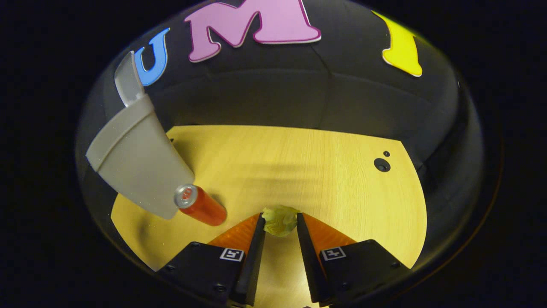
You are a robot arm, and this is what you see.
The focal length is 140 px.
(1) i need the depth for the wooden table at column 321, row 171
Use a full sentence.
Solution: The scene depth at the wooden table at column 321, row 171 is 34.8 centimetres.
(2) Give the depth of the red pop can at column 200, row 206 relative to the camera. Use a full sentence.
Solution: From the viewpoint of this photo, the red pop can at column 200, row 206 is 17.9 centimetres away.
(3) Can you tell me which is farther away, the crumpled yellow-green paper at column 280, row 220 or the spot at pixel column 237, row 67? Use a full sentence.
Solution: Ranking the crumpled yellow-green paper at column 280, row 220 and the spot at pixel column 237, row 67 by depth, the farther comes out as the spot at pixel column 237, row 67.
